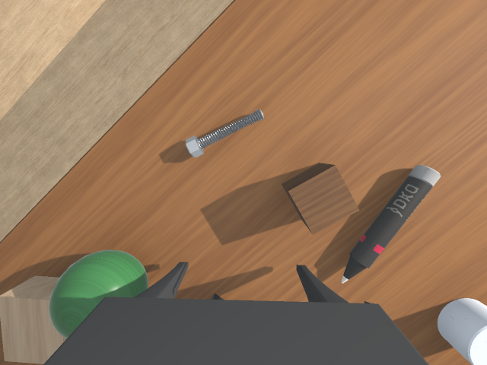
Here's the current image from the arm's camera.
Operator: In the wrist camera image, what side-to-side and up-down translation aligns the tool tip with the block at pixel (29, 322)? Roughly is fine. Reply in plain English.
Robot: 152 mm to the left and 37 mm down, then it's aligned.
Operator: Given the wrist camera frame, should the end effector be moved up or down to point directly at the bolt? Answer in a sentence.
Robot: Head up to aim at the bolt.
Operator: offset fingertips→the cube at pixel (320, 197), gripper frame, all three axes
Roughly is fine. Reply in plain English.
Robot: 48 mm to the right, 56 mm up and 18 mm back from the fingertips.
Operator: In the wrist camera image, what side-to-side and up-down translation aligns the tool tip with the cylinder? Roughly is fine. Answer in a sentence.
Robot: Go 156 mm to the right and 39 mm down.
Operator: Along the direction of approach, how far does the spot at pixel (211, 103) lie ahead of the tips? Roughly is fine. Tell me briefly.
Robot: Estimated 19 mm.
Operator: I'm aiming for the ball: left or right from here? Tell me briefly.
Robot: Confirmed: left.
